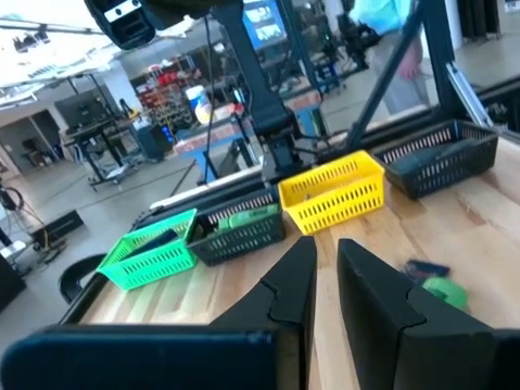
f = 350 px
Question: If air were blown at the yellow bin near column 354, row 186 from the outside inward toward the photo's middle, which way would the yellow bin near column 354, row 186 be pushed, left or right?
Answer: Left

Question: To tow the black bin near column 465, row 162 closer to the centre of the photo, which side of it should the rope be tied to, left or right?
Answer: Left

